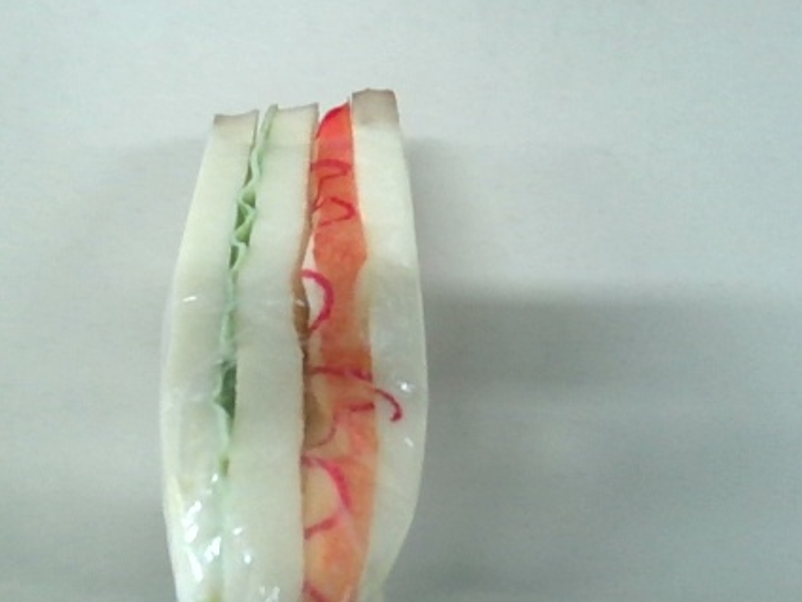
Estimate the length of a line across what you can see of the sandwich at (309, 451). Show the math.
Physical size ≈ 4.7 cm
Opposite edges: (161, 451), (424, 451)
Size in the image = 424 − 161 = 263 px
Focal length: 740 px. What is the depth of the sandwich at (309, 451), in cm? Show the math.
Distance from the camera = focal length × physical size ÷ size in the image = 740 × 4.7 ÷ 263 = 13.2 cm
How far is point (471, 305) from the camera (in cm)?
23.9
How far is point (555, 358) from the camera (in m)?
0.24
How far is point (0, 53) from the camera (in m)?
0.22
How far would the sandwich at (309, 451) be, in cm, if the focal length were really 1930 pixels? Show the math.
Distance from the camera = focal length × physical size ÷ size in the image = 1930 × 4.7 ÷ 263 = 34.5 cm
